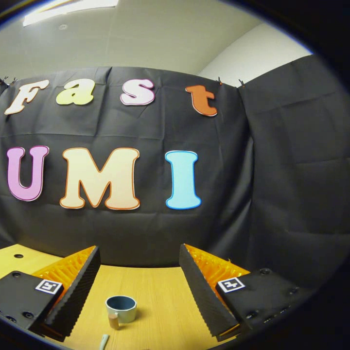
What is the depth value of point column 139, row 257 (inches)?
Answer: 24.7
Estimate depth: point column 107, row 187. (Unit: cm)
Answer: 64.8
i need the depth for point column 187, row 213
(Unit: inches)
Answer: 28.1
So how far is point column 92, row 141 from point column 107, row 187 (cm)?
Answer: 26.9
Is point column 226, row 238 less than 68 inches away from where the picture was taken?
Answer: yep
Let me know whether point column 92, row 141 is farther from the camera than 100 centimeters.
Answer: nope
